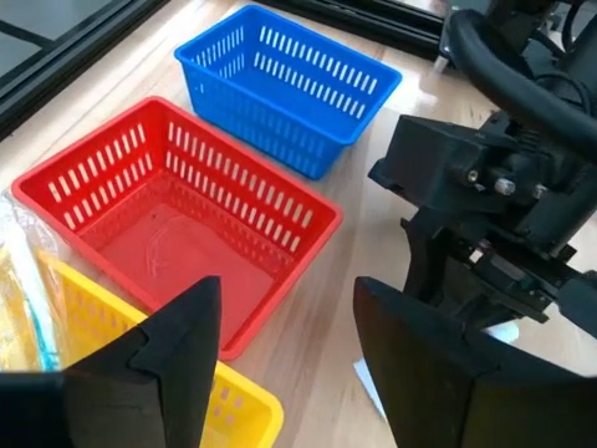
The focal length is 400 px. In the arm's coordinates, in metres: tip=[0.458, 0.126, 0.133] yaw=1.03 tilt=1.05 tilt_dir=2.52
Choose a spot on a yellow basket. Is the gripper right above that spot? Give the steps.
Yellow basket: at (245, 411)
Spot straight below the gripper: (253, 392)
Offset right in the image ≈ -0.001 m
Offset up in the image ≈ -0.003 m
Image right, in the arm's axes = (cos(yaw), sin(yaw)) = (cos(1.03), sin(1.03)) = (0.515, 0.857)
Image up, in the arm's axes = (-sin(yaw), cos(yaw)) = (-0.857, 0.515)
Move = offset right × image right + offset up × image up = -0.001 × (0.515, 0.857) + (-0.003) × (-0.857, 0.515) = (0.002, -0.002) m
Goal = tip + move = (0.458, 0.126) + (0.002, -0.002) = (0.460, 0.124) m
Distance to move = √(0.002² + (-0.002)²) = 0.003 m
Lined up (within 0.02 m)? 0.003 < 0.02, so yes
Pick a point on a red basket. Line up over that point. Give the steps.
Red basket: at (168, 204)
Spot straight below the gripper: (253, 392)
Offset right in the image ≈ -0.055 m
Offset up in the image ≈ 0.142 m
Image right, in the arm's axes = (cos(yaw), sin(yaw)) = (cos(1.03), sin(1.03)) = (0.515, 0.857)
Image up, in the arm's axes = (-sin(yaw), cos(yaw)) = (-0.857, 0.515)
Move = offset right × image right + offset up × image up = -0.055 × (0.515, 0.857) + 0.142 × (-0.857, 0.515) = (-0.150, 0.026) m
Goal = tip + move = (0.458, 0.126) + (-0.150, 0.026) = (0.308, 0.152) m
Distance to move = √((-0.150)² + 0.026²) = 0.152 m
Already lined up (within 0.02 m)? 0.152 ≥ 0.02, so no
